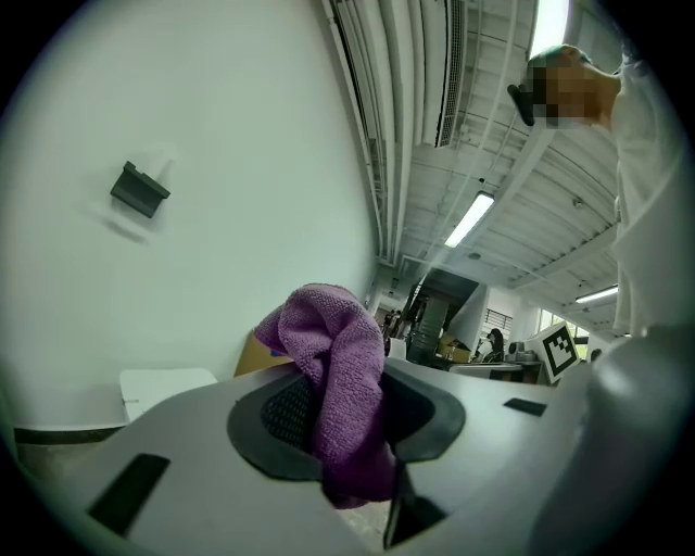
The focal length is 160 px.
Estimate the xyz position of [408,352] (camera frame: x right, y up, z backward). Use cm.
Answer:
(128.4, -143.9, -296.8)

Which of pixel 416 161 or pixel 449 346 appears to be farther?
pixel 449 346

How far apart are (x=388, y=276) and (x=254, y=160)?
159.73 inches

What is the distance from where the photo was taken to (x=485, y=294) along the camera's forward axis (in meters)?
2.919

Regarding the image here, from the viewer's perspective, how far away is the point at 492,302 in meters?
3.004

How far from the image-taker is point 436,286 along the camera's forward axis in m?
3.770

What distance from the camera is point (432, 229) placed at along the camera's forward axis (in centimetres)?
256.3

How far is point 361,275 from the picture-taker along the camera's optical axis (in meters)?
2.919

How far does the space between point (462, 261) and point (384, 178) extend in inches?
92.54

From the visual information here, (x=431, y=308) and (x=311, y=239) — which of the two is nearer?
(x=311, y=239)

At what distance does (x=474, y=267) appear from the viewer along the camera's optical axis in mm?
2856

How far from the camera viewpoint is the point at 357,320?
0.080 m

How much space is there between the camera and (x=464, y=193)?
1.650 meters

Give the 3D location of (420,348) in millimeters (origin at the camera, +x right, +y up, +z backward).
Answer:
(1515, -1349, -2928)

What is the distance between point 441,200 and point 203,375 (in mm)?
2836

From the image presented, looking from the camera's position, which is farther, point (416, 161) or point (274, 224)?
point (416, 161)

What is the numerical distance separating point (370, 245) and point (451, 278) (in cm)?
218.0

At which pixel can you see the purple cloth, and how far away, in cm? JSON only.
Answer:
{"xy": [326, 337], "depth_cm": 8.2}
